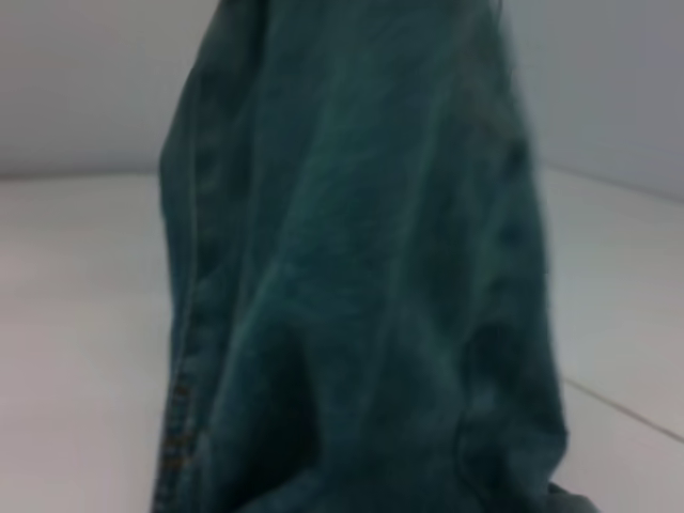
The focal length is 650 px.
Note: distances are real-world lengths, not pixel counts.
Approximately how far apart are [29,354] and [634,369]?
0.356 metres

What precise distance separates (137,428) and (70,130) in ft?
1.458

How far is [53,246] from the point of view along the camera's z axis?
0.487 m

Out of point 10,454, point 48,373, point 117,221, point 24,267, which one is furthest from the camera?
point 117,221

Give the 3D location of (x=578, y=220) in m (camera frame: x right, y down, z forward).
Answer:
(0.268, -0.044, 0.759)

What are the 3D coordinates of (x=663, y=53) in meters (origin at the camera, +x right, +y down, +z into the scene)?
(0.399, -0.259, 0.829)

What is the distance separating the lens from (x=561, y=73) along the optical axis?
923 mm

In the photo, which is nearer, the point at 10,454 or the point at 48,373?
the point at 10,454

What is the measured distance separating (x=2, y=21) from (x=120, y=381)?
16.23 inches

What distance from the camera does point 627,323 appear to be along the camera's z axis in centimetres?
48.6

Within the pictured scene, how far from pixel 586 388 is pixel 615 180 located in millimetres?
605

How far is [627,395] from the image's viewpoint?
38.1cm

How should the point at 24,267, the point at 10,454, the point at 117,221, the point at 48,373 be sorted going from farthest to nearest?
the point at 117,221
the point at 24,267
the point at 48,373
the point at 10,454

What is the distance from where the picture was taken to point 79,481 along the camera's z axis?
25.7 centimetres

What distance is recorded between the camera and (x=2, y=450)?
0.269 metres

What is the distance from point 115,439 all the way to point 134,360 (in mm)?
70

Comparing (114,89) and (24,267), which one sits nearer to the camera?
(24,267)

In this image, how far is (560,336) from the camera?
44.9cm

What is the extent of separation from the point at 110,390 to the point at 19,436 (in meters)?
0.048

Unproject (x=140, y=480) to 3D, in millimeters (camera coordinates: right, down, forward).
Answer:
(-84, 89, 262)

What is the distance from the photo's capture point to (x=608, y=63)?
0.877m

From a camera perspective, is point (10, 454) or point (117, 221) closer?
point (10, 454)

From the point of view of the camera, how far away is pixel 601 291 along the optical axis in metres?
0.545
